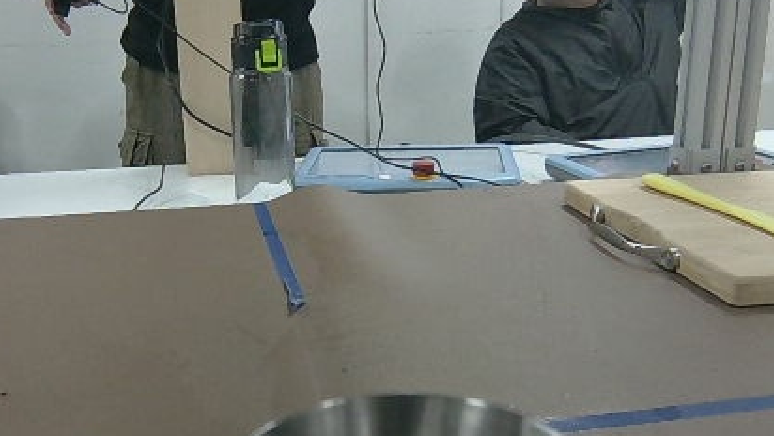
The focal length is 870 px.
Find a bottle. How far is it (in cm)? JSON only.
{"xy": [260, 81], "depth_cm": 92.8}
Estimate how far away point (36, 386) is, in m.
0.403
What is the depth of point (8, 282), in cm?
54.3
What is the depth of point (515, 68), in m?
1.925
